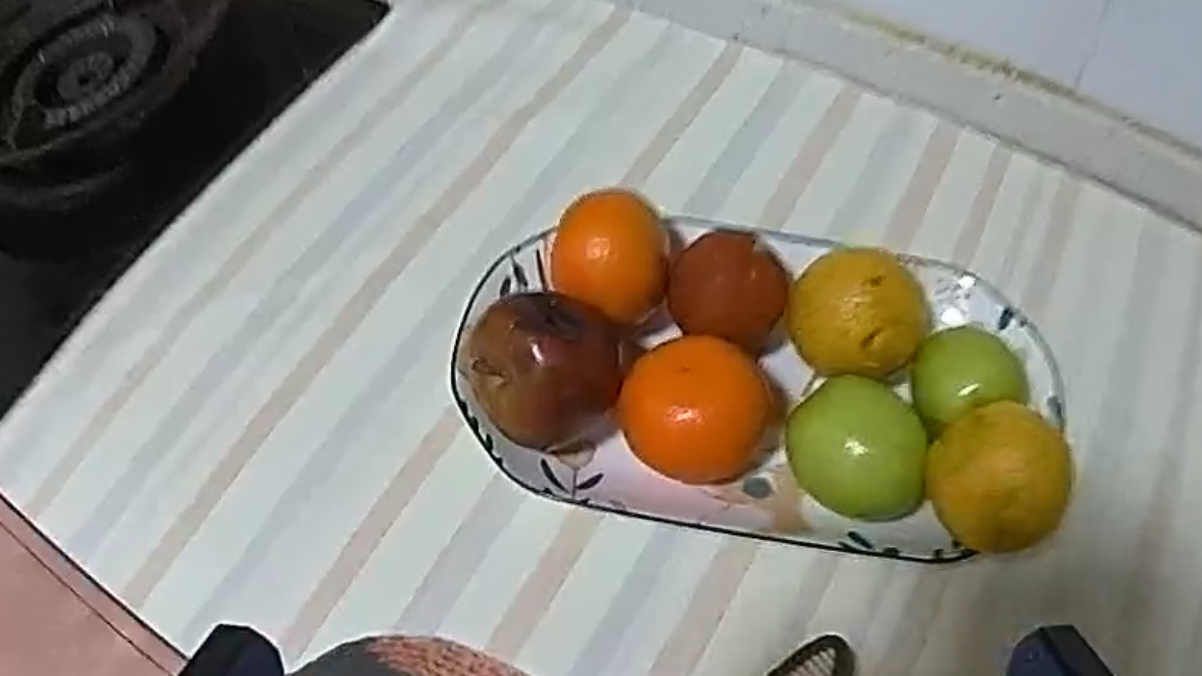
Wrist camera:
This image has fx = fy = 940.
So how far away from us is the green apple at (858, 439) in this picture? [cm] Return JSON.
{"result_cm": 36.4}
Give the depth of the oval plate relative to the camera. [cm] Return JSON.
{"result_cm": 39.8}
How about the green apple at (858, 439), does it exceed 13 cm across? Return JSON.
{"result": false}
How far apart are the green apple at (858, 439) and the yellow fruit at (1002, 468) in real space, point to point? [cm] Return JSON.
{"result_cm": 6.0}
